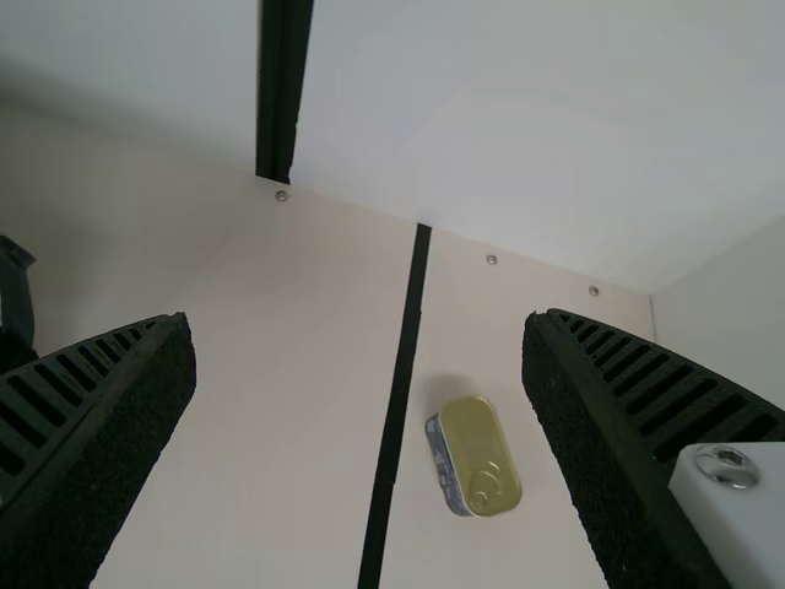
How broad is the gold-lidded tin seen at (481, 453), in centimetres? 6.6 centimetres
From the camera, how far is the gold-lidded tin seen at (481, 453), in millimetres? 419 millimetres
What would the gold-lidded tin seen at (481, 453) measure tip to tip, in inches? 3.9 inches
